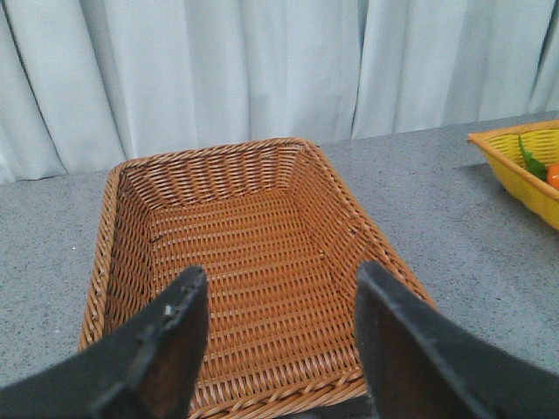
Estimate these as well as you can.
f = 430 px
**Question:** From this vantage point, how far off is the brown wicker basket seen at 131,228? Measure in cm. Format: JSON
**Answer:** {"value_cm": 43.6}

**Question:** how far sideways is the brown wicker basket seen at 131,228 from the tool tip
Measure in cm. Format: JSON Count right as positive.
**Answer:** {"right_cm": -14.6}

